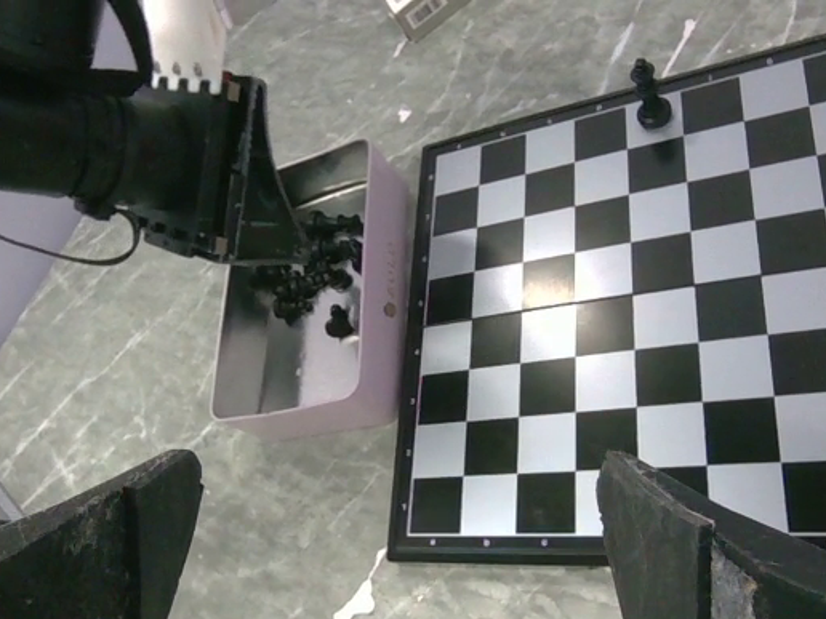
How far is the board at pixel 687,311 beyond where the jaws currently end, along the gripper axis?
17.6cm
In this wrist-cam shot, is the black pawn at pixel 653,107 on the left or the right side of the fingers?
right
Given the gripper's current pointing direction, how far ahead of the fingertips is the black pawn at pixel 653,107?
29.5cm
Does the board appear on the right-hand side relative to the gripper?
yes
